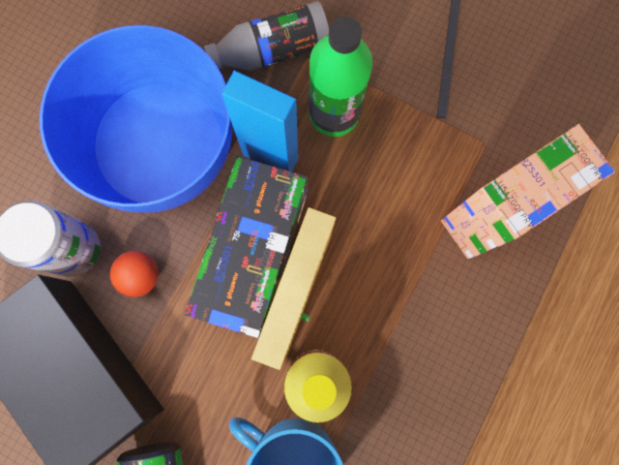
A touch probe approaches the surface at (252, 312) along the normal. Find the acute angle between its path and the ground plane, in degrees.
90
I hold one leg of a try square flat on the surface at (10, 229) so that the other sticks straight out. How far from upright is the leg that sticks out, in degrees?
0
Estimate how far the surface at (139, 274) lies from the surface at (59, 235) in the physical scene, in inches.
4
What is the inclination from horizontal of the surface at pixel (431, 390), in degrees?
0
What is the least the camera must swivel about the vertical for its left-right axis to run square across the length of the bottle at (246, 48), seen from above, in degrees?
69
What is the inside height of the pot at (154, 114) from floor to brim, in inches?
4
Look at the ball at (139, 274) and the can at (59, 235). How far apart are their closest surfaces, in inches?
1
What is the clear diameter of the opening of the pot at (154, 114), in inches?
8
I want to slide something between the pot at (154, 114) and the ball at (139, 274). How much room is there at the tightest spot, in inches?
2
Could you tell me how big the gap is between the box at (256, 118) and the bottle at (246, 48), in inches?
3
